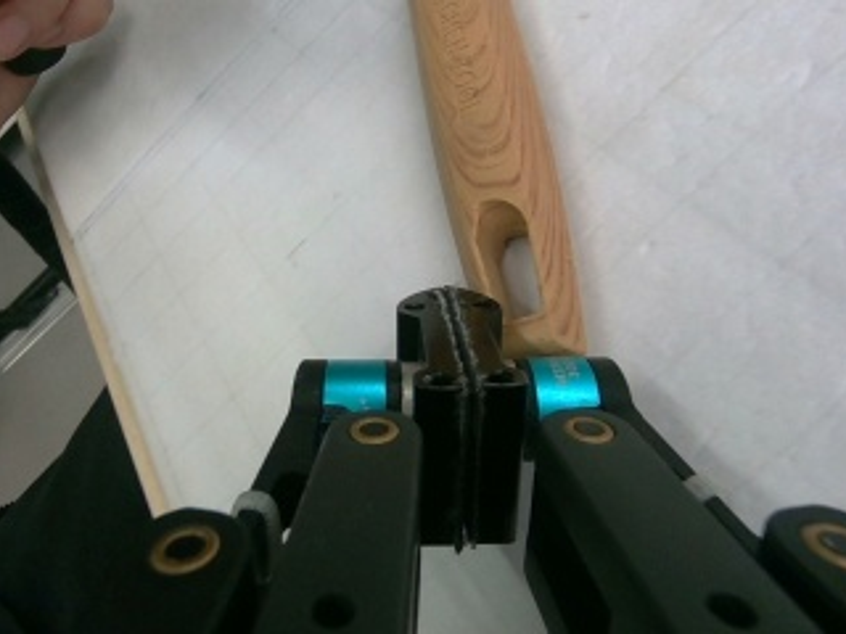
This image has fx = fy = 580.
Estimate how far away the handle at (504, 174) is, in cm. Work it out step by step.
Physical span ≈ 2.2 cm
Edges: (445, 188), (554, 164)
Span in the image = sqrt((554 - 445)^2 + (188 - 164)^2) = 112 px
Depth = focal length * physical span / span in the image = 580 * 2.2 / 112 = 11.4 cm
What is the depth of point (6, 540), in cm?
26.0
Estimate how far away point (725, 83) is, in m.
0.107
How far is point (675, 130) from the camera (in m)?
0.109
